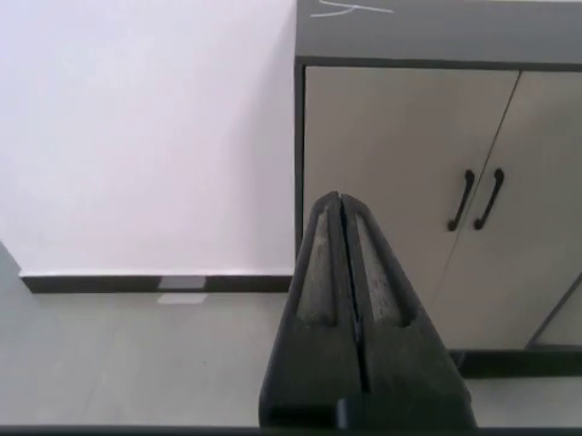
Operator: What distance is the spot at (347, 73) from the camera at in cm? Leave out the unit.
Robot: 33.8
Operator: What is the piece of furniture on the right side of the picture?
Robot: a cabinet
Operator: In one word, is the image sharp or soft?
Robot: Soft
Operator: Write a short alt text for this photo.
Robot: Black gripper facing a closed cabinet and white wall
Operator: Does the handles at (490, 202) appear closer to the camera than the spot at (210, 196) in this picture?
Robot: yes
